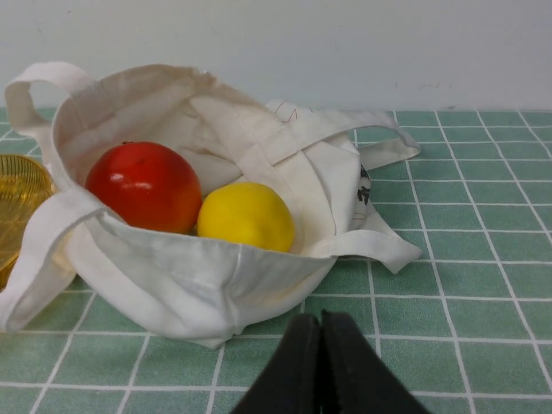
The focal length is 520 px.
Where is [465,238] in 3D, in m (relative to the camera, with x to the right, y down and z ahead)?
(0.159, 0.026, 0.432)

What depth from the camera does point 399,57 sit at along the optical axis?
1.956 feet

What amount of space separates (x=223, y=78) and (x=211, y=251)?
0.37m

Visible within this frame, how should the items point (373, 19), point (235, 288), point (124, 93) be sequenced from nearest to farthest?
point (235, 288), point (124, 93), point (373, 19)

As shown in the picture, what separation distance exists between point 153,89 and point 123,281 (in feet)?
0.52

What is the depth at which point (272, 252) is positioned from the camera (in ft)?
1.00

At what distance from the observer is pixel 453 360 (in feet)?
1.08

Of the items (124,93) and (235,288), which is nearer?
(235,288)

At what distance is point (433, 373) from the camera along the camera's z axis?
32.0 centimetres

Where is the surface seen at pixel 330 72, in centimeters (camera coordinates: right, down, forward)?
(6.4, -15.8, 60.9)

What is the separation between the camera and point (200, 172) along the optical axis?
0.44 m

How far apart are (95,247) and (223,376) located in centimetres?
12.2

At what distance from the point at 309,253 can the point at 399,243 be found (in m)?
0.07

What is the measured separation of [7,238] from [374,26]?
41.9 cm

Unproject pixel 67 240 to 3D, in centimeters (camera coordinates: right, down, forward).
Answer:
(-14.6, 2.3, 37.1)

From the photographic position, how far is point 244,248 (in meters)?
0.30

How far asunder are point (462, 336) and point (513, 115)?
1.247 feet

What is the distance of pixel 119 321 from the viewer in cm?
35.3

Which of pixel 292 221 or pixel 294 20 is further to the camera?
pixel 294 20

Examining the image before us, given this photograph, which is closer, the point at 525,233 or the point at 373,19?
the point at 525,233

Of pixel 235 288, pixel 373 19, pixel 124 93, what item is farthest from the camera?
pixel 373 19

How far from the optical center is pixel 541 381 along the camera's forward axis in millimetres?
317

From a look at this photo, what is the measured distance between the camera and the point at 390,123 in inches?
18.62
